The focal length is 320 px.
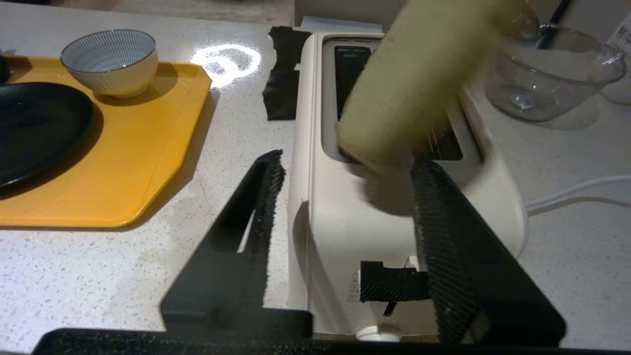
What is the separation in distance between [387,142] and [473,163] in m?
0.079

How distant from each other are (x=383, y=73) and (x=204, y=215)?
274 millimetres

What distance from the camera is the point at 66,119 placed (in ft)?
1.338

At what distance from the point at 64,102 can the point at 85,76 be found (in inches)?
2.53

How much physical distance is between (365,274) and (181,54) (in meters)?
0.542

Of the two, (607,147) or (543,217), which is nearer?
(543,217)

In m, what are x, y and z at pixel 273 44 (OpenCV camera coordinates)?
(-0.081, -0.253, 0.589)

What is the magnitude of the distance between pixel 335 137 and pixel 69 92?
1.448 ft

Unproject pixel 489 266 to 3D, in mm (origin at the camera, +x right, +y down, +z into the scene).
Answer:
(42, 21, 77)

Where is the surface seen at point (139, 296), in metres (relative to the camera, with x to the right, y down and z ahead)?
(-0.160, 0.105, 0.283)

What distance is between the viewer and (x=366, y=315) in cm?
20.4

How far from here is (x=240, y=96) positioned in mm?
482

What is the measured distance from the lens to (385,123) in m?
0.128

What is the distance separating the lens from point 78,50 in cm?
44.0

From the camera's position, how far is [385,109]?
0.126 metres

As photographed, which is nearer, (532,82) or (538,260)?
(538,260)

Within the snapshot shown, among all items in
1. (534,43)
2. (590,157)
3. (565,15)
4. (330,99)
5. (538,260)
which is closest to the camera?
(330,99)

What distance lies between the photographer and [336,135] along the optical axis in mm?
190

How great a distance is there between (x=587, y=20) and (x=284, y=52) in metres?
0.716

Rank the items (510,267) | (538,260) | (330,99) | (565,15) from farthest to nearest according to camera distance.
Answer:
1. (565,15)
2. (538,260)
3. (330,99)
4. (510,267)

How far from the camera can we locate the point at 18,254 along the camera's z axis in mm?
302

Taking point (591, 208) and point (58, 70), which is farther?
point (58, 70)

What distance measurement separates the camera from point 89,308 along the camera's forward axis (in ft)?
0.900
